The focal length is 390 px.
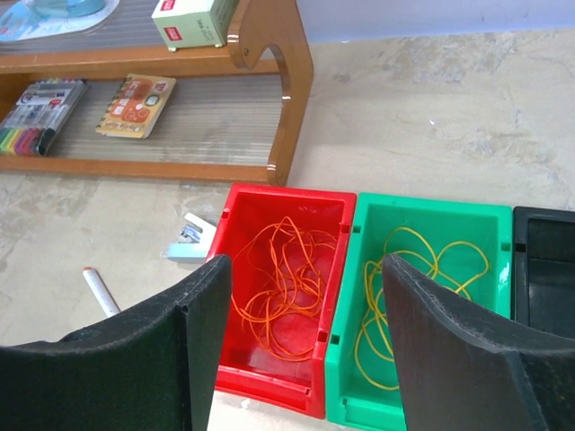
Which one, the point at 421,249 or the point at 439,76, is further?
the point at 439,76

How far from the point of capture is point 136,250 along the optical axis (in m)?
0.469

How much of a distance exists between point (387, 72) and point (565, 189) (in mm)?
248

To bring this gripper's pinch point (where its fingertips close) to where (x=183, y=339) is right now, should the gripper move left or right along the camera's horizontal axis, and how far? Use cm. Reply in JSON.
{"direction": "left", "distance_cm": 3.2}

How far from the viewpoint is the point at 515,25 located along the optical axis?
1.518ft

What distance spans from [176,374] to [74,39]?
0.445m

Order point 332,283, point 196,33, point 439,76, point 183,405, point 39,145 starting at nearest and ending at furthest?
1. point 183,405
2. point 332,283
3. point 196,33
4. point 439,76
5. point 39,145

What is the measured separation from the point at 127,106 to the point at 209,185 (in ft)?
0.593

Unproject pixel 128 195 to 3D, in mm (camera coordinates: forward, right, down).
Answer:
(513, -204, -26)

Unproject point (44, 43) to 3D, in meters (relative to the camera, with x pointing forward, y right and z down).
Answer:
(0.430, -0.259, -0.183)

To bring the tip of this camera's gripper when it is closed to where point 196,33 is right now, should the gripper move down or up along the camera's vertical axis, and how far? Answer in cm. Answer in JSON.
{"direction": "up", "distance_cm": 17.1}

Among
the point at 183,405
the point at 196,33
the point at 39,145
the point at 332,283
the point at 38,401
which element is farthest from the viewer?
the point at 39,145

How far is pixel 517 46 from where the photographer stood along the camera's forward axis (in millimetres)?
452

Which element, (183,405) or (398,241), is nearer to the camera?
(183,405)

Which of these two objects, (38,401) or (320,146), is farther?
(320,146)

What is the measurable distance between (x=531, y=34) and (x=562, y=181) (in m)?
0.210

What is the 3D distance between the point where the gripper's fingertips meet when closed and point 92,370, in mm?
99

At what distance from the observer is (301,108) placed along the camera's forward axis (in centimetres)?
47.7

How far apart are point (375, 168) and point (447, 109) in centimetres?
11.1

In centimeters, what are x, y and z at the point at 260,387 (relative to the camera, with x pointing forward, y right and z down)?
(31.8, -2.1, 14.1)

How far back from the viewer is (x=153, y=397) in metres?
0.077

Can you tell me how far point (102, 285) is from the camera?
1.495ft

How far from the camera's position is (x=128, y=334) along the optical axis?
0.075 meters

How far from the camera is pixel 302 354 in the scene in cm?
35.6

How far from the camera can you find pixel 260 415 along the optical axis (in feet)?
1.139

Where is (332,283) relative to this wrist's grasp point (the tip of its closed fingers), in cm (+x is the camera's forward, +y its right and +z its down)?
(15.2, 2.8, 3.5)

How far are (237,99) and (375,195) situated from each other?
0.279 metres
